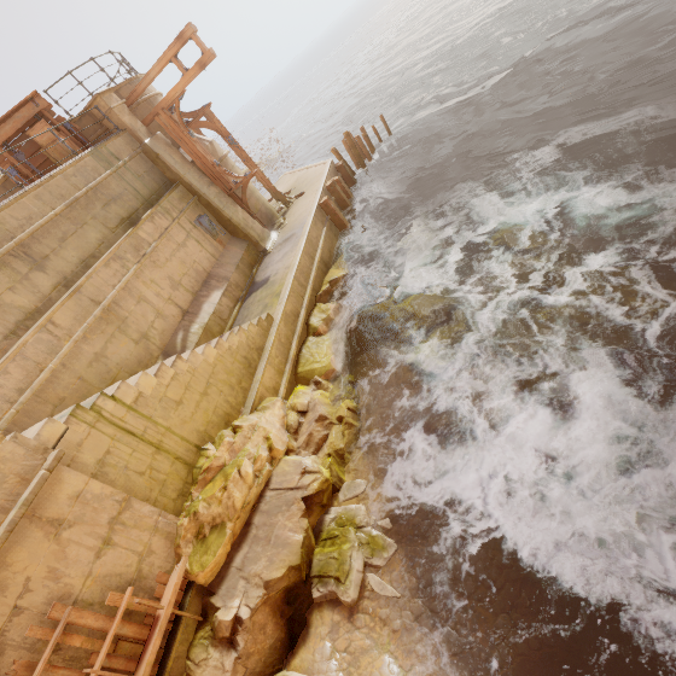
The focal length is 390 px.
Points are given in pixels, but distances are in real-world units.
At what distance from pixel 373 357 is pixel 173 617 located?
262 inches

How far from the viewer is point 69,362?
337 inches

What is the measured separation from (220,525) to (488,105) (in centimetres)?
1960

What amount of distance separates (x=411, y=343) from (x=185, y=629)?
6.67m

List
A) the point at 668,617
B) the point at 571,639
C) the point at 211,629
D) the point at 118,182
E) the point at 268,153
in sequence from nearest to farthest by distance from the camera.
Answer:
the point at 668,617
the point at 571,639
the point at 211,629
the point at 118,182
the point at 268,153

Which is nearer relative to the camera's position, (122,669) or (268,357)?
(122,669)

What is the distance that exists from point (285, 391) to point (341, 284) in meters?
4.91

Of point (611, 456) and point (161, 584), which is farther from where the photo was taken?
point (161, 584)

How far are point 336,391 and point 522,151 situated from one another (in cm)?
1067

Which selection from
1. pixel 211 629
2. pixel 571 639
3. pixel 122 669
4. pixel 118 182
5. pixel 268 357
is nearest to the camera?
pixel 571 639

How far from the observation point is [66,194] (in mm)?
10124

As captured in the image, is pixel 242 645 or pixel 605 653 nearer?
pixel 605 653

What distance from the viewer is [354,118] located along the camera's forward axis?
111 feet

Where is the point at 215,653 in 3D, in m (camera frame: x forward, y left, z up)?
(5.67, 1.72, -4.45)

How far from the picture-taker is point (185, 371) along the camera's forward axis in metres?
7.68

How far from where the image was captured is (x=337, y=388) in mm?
9392

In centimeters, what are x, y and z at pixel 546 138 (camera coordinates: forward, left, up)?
(1253, -699, 671)

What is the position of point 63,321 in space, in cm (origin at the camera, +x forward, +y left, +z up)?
(877, 610, 38)

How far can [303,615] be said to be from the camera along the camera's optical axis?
6.11 meters

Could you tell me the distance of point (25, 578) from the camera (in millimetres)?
4785

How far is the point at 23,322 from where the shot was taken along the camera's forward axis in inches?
327

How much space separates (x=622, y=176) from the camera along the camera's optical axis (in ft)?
29.7

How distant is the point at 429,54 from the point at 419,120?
15210 mm
